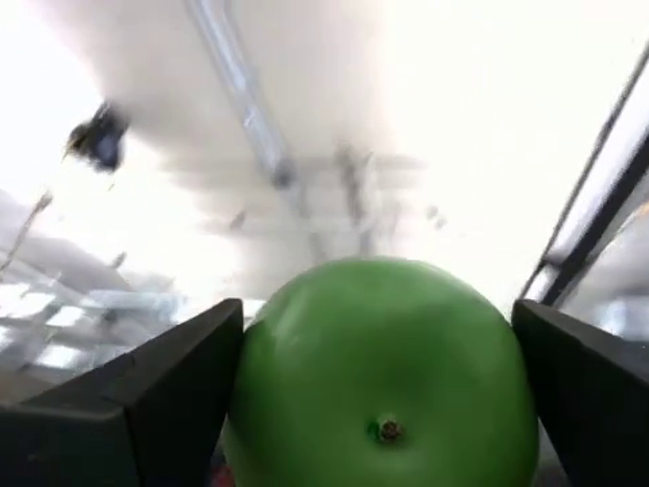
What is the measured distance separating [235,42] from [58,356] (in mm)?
3987

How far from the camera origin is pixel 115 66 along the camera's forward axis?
1.805m

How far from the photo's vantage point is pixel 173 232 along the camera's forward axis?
2825mm

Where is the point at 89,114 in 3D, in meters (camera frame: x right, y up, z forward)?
(-1.075, 0.593, 2.055)

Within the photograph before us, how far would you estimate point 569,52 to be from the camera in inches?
54.67

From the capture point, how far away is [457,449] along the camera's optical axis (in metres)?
0.079

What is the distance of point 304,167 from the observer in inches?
83.93

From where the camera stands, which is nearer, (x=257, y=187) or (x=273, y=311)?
(x=273, y=311)

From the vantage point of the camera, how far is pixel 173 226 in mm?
2780

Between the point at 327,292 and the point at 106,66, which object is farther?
the point at 106,66

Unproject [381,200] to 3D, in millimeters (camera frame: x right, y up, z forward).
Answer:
(296, 217, 2236)

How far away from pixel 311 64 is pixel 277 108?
284mm

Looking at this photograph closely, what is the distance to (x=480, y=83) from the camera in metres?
1.556

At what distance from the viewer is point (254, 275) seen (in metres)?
3.232

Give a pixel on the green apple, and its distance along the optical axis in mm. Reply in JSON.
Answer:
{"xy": [376, 379], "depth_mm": 84}

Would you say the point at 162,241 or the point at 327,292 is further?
the point at 162,241

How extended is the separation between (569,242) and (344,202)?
1204 millimetres
